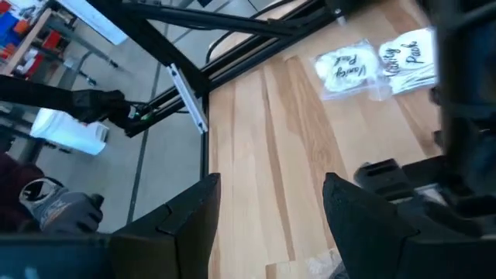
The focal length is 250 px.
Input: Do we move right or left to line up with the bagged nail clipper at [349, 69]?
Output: right
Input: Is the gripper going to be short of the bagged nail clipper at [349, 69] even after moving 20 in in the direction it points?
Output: no
